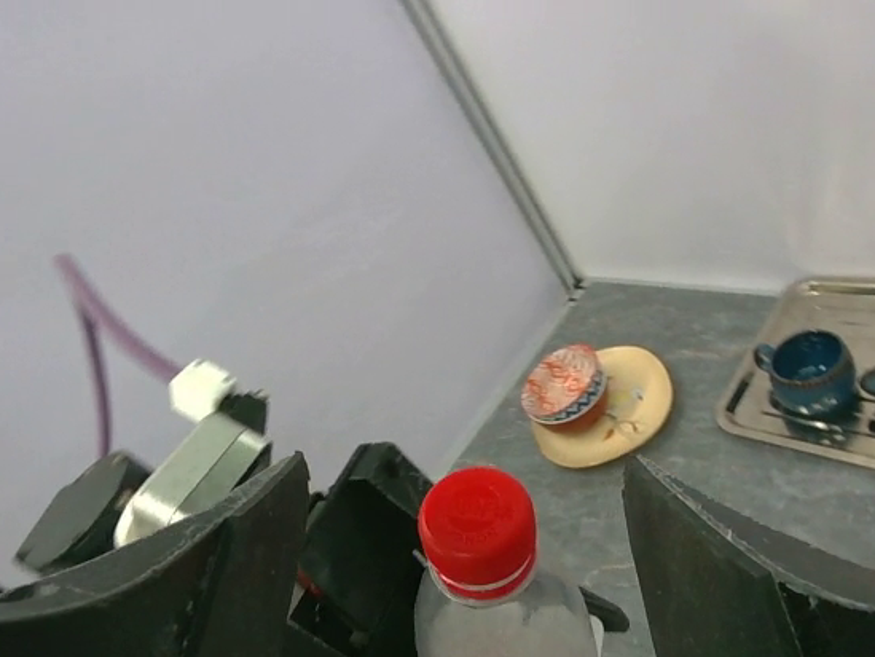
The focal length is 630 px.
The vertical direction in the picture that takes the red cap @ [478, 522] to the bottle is down.
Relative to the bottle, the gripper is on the left.
